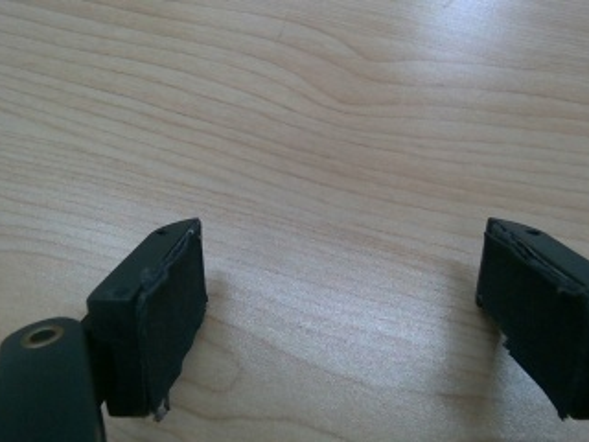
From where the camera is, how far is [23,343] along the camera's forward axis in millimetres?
60

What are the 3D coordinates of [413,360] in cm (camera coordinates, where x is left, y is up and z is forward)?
(-2.9, -3.4, 9.8)

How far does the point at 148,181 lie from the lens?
126mm

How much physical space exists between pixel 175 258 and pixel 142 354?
0.060 feet

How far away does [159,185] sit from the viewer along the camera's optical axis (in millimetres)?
125

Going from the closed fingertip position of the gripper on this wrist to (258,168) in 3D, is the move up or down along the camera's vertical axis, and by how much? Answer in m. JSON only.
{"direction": "up", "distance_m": 0.023}

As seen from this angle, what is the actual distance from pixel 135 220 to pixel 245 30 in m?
0.091

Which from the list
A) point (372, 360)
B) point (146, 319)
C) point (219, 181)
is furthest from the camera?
point (219, 181)

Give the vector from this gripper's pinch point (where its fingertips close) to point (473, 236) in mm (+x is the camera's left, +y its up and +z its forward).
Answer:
(-39, 2, 1)

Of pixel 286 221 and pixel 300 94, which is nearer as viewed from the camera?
pixel 286 221

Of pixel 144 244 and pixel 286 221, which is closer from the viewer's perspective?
pixel 144 244

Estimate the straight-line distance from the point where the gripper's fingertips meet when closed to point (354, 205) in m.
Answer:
0.014

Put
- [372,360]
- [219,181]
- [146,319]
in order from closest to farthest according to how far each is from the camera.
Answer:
[146,319] → [372,360] → [219,181]

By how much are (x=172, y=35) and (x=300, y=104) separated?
6.4 cm

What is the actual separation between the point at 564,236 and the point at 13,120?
181 millimetres

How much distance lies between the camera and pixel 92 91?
0.146 m

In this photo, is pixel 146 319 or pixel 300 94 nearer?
pixel 146 319

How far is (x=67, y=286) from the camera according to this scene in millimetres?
109

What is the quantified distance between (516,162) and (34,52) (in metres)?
0.182

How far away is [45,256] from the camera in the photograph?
0.114 m

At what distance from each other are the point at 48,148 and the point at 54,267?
4.5cm

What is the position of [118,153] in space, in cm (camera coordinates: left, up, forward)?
(5.7, 2.2, 13.1)

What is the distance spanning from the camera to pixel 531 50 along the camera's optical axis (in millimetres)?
151

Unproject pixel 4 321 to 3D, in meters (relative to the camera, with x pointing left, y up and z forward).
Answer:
(0.075, -0.026, 0.105)

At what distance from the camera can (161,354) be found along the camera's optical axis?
0.069 metres

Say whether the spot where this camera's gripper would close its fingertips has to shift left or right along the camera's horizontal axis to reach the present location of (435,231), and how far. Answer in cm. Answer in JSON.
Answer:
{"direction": "right", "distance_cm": 2.8}

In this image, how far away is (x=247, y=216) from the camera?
0.389 ft
